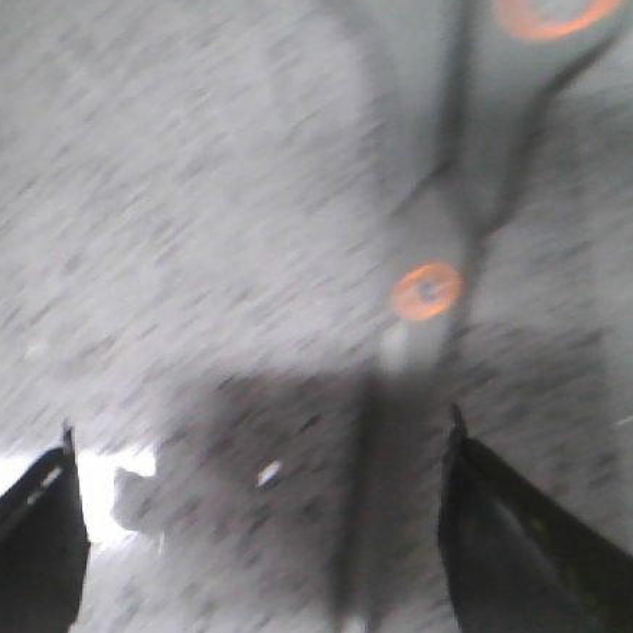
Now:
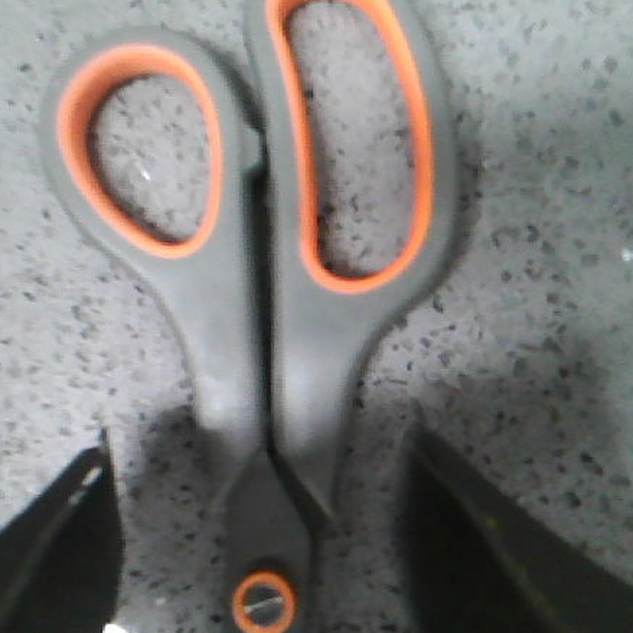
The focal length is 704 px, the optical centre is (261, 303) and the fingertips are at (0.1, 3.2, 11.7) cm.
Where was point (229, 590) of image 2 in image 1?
[395, 278]
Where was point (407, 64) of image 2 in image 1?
out of view
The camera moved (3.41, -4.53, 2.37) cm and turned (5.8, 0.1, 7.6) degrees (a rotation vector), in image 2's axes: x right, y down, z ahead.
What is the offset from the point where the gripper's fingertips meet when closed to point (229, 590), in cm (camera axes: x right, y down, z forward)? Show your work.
Same point in image 1: (395, 278)
Lens distortion: small
With the camera's turn undone = (395, 278) rotated by (-5.8, -0.1, -7.6) degrees = (394, 332)
Shift in y = 332 - 590 = -258 px
Pixels from centre = 332 - 303 = 29 px
Depth = (focal length * move down - pixels from centre * move ahead) / shift = (704 * (-4.53) - 29 * 2.37) / (-258) = (-3189.12 - 68.73) / (-258) = -3257.85 / (-258) = 12.6 cm
Right of the camera = (x - centre x) * depth / focal length = (229 - 261) * 12.6 / 704 = -0.6 cm
Down from the camera = (y - centre y) * depth / focal length = (590 - 303) * 12.6 / 704 = 5.1 cm
From the fingertips = (right, down, depth) - fingertips = (-0.6, 5.1, 12.6) - (0.1, 3.2, 11.7) = (-0.7, 1.9, 0.9) cm
Between the fingers? no
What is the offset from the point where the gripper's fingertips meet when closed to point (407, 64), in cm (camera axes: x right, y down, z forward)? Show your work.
Same point in image 1: out of view, so can't triangulate
Estimated depth ~ 13.7 cm
Right of the camera = (x - centre x) * depth / focal length = (407 - 261) * 13.7 / 704 = 2.8 cm
Down from the camera = (y - centre y) * depth / focal length = (64 - 303) * 13.7 / 704 = -4.7 cm
From the fingertips = (right, down, depth) - fingertips = (2.8, -4.7, 13.7) - (0.1, 3.2, 11.7) = (2.7, -7.9, 2.0) cm
Between the fingers? no
